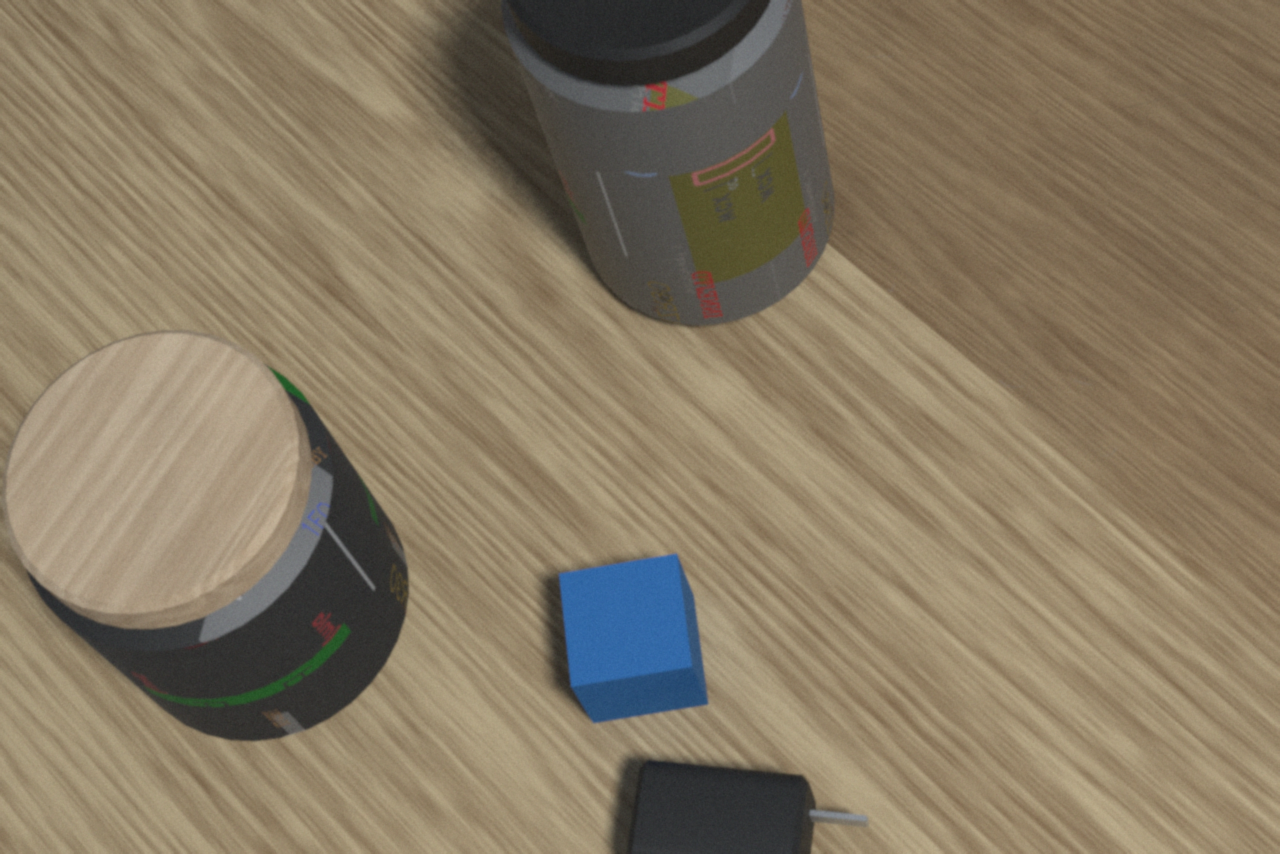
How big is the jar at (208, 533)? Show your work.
True span ≈ 12.3 cm
Endpoints: (55, 380), (364, 689)
Apparent span = √((364 − 55)² + (689 − 380)²) = 437 px
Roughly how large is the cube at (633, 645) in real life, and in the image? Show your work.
True span ≈ 4.4 cm
Endpoints: (620, 563), (644, 714)
Apparent span = √((644 − 620)² + (714 − 563)²) = 153 px
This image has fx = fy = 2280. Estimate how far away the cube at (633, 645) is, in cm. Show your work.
Depth = focal length × true span / apparent span = 2280 × 4.4 / 153 = 65.6 cm
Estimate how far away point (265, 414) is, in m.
0.567
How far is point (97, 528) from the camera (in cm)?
56.1
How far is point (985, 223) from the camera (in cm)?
67.4
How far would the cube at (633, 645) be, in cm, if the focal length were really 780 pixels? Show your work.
Depth = focal length × true span / apparent span = 780 × 4.4 / 153 = 22.4 cm
